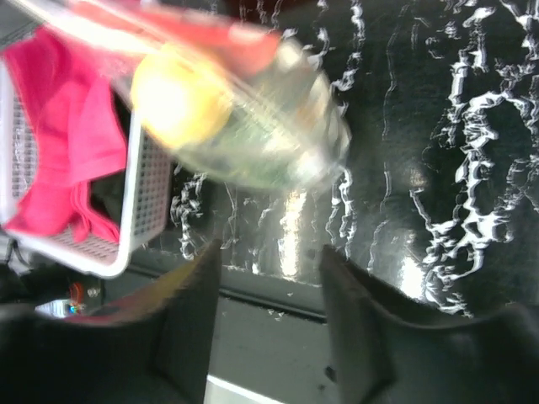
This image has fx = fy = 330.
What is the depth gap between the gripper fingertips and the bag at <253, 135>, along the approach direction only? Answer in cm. Approx. 10.0 cm
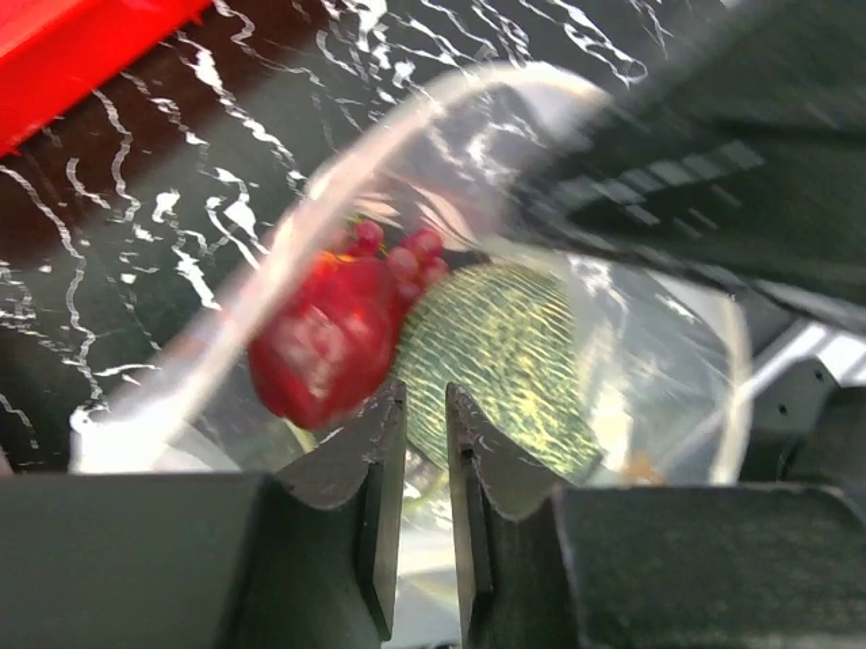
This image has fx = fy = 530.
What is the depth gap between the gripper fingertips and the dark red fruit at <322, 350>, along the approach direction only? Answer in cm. Approx. 6.1 cm
